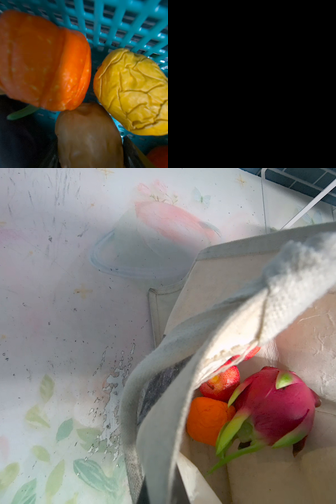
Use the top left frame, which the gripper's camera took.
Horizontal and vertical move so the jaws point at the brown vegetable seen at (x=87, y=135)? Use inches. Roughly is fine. right 0, up 1
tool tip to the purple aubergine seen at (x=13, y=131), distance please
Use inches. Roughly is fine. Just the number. 3
